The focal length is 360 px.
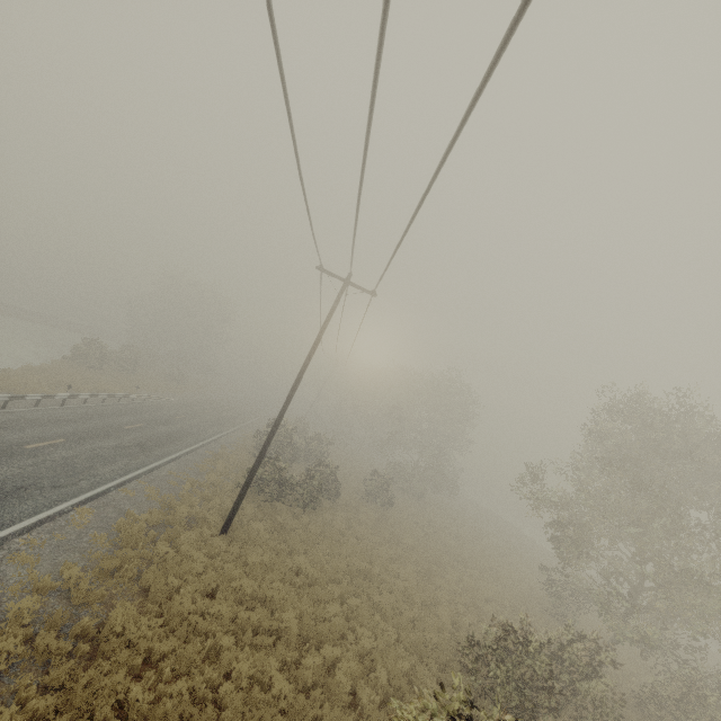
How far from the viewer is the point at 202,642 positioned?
928 centimetres

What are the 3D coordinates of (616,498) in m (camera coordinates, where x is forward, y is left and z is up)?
(16.00, -11.38, -6.12)

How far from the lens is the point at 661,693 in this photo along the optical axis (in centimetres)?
1411

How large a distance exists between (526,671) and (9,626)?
13.2 metres

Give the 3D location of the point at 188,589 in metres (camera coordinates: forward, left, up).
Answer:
(10.79, 5.14, -6.86)

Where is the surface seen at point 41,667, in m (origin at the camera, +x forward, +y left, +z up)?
(7.08, 6.27, -6.03)

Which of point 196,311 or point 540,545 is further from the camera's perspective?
point 196,311

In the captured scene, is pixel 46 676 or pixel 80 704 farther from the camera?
pixel 46 676

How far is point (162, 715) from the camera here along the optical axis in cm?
662

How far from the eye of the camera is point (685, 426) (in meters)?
16.9

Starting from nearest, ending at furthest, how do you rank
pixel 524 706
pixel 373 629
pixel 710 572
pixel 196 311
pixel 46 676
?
1. pixel 46 676
2. pixel 524 706
3. pixel 373 629
4. pixel 710 572
5. pixel 196 311

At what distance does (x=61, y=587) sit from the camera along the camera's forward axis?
352 inches

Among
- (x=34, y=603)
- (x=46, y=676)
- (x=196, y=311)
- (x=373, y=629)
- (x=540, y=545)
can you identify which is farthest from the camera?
(x=196, y=311)

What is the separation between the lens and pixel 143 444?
20.5 metres

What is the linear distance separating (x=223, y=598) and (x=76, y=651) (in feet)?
13.3

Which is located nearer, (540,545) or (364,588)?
(364,588)

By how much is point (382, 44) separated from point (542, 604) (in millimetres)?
28511

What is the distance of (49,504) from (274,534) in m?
8.30

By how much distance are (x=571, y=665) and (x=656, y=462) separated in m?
10.1

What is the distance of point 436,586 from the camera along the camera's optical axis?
60.7 ft

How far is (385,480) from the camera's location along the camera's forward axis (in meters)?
29.0
